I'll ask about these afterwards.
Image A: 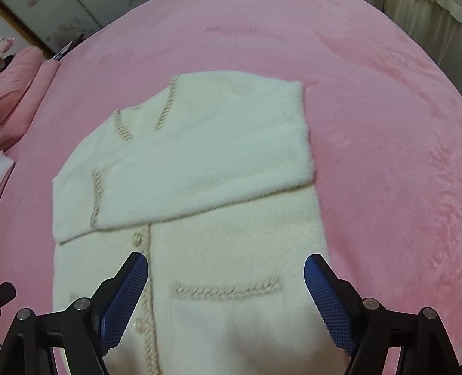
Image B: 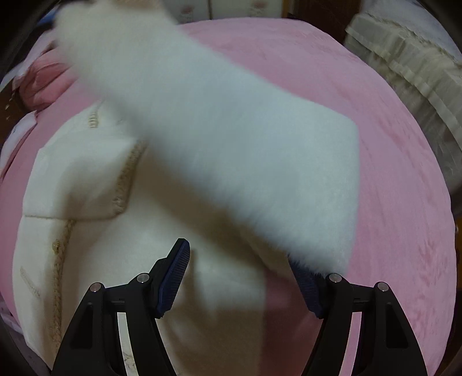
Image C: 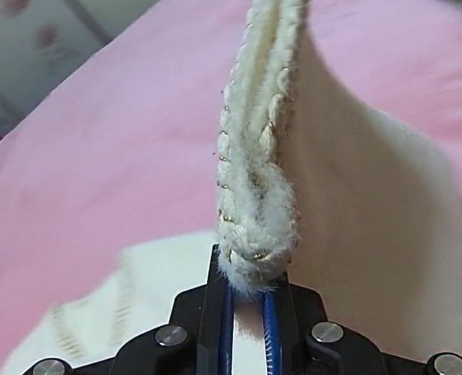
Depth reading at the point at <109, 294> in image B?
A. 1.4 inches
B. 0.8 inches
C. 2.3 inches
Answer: C
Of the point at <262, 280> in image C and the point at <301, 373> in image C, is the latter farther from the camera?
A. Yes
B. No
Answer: B
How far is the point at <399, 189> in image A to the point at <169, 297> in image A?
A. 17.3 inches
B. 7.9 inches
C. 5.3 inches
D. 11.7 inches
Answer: A
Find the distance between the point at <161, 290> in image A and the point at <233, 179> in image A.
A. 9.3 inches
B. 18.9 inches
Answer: A
